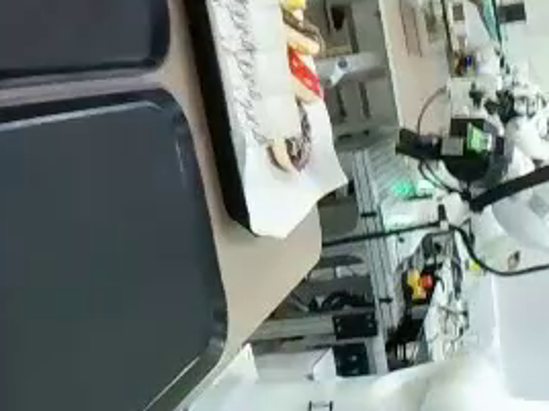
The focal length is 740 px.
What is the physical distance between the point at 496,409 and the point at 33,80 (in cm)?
70.1

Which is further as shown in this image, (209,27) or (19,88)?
(209,27)

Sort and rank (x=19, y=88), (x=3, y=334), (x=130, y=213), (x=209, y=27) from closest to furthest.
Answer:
(x=3, y=334) → (x=19, y=88) → (x=130, y=213) → (x=209, y=27)

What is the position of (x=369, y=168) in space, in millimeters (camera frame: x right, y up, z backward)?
(371, 147, -2885)

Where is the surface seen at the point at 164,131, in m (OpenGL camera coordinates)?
(-0.101, 0.068, -0.674)

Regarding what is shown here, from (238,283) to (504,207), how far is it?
1.252 feet

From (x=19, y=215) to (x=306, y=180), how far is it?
495 mm

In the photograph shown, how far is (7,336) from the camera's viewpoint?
430mm

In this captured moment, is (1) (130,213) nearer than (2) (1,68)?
No

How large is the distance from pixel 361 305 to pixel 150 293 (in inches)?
85.58

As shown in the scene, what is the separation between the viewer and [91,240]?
21.20 inches

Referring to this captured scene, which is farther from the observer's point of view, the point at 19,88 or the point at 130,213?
the point at 130,213

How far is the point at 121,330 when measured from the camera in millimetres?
561

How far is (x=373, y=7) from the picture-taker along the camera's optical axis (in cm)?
297.7

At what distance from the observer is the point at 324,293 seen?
2820 millimetres

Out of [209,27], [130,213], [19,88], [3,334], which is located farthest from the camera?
[209,27]

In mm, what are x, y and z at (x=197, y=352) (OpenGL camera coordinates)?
(-73, -136, -677)

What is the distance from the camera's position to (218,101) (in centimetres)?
76.7

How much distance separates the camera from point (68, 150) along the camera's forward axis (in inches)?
20.68

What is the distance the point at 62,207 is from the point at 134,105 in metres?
0.15

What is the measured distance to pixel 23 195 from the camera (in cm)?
46.8

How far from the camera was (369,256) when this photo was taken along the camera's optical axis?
2714 mm

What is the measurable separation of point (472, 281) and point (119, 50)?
8.541ft
